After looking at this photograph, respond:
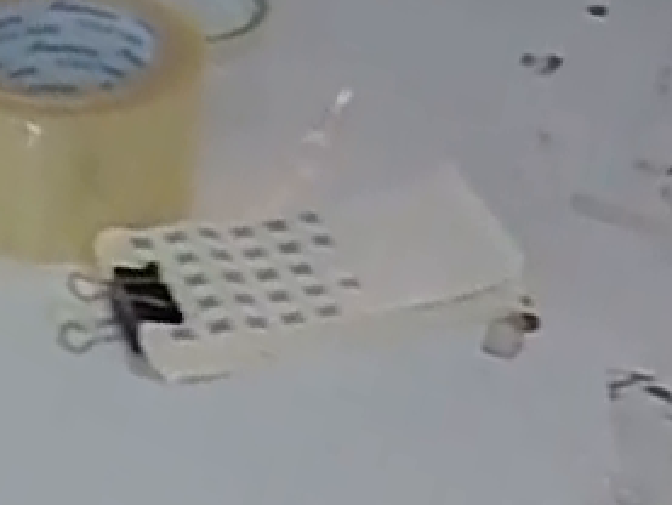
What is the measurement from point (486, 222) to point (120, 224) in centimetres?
13.5

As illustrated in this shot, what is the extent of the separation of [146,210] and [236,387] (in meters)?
0.093

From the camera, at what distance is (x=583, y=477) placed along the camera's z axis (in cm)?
52.9

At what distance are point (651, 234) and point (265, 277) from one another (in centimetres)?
16.9

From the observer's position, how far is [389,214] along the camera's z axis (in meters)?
0.594

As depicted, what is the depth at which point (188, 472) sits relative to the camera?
0.497m

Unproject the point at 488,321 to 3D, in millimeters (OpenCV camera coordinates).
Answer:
(54, 24, 574)

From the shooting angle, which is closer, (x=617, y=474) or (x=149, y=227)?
(x=617, y=474)

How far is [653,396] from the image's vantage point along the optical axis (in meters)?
0.563

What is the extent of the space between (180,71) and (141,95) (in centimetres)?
1.9

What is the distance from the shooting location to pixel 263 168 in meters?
0.619

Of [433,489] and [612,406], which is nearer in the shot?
[433,489]

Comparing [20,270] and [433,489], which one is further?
[20,270]

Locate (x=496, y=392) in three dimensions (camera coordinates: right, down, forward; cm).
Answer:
(5.4, 4.7, 55.1)

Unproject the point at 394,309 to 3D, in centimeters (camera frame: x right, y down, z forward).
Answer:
(2.0, 2.0, 55.9)

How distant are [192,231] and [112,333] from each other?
0.197 ft

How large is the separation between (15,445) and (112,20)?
18.6cm

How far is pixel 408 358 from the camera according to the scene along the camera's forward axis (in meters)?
0.548

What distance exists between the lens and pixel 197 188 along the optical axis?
59.2 centimetres

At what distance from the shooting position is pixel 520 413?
543mm

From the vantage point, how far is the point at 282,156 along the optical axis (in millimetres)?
627
